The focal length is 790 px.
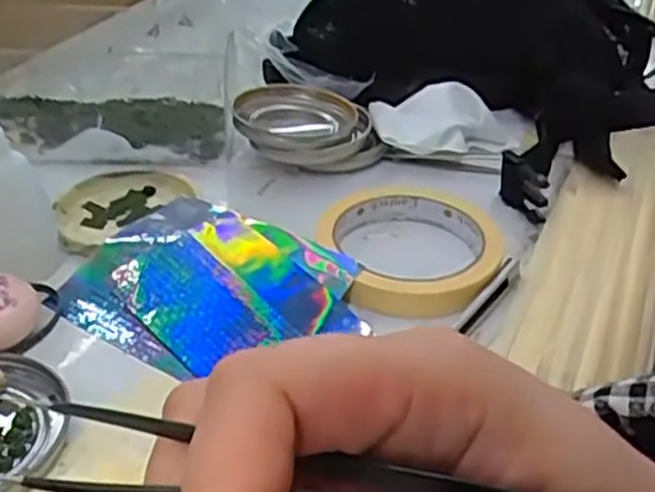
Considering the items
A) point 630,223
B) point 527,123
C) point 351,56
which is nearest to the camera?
point 630,223

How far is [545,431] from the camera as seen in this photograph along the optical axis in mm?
149

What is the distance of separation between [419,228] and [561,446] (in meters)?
0.31

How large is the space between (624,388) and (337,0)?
19.01 inches

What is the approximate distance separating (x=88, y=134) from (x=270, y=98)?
124 mm

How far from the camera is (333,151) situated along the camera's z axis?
48.1 cm

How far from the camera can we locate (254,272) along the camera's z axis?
389mm

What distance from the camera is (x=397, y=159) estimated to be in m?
0.51

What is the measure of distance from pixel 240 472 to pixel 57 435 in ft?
0.72

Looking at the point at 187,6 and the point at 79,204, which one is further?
the point at 187,6

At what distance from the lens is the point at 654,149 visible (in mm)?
530

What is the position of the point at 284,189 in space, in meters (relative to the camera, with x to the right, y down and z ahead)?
(-0.027, -0.036, 0.502)

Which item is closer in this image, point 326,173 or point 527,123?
point 326,173

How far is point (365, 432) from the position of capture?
0.449 feet

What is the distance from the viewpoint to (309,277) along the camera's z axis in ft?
1.25

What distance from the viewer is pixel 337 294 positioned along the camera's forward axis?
1.242 feet

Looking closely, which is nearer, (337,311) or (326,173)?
(337,311)

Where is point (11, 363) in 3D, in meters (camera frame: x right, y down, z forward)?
(-0.137, 0.051, 0.342)

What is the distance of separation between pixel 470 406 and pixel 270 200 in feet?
1.21

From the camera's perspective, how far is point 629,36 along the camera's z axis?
0.60 m

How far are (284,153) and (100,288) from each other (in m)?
0.15

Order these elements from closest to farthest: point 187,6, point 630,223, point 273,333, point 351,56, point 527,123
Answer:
point 273,333
point 630,223
point 527,123
point 351,56
point 187,6

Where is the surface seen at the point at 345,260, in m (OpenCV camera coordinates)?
(0.009, 0.008, 0.399)
